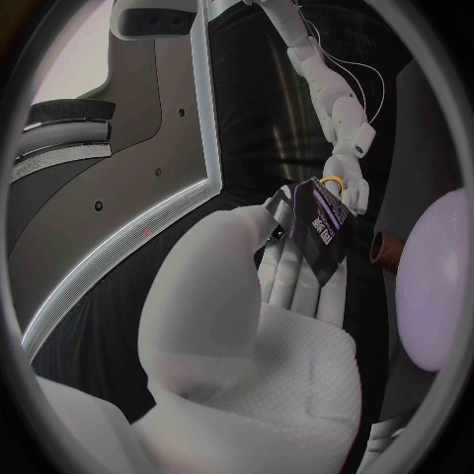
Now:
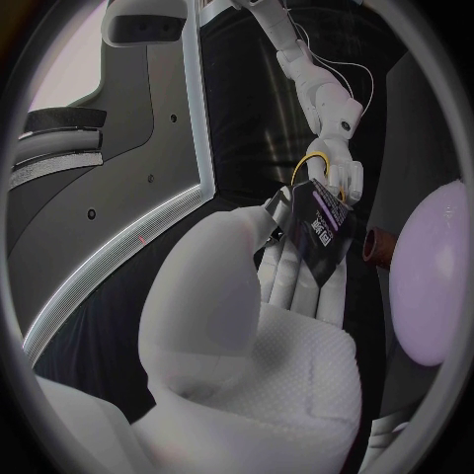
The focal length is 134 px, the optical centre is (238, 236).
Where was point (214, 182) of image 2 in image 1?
[221, 177]
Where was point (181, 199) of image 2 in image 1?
[187, 194]
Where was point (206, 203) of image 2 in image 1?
[213, 198]
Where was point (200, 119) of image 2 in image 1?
[208, 114]
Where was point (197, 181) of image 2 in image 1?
[204, 176]
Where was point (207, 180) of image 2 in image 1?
[214, 175]
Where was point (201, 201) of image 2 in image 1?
[208, 196]
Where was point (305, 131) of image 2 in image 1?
[313, 129]
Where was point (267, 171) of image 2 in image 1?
[274, 168]
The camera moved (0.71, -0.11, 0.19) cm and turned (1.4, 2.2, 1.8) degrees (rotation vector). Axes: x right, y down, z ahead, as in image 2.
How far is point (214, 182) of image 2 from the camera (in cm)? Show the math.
Same point in image 1: (221, 177)
Lens distortion: too large to triangulate
Depth by eye ≈ 173.3 cm
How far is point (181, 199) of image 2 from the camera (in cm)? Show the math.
Same point in image 1: (187, 194)
Lens distortion: too large to triangulate
Depth by eye ≈ 141.7 cm
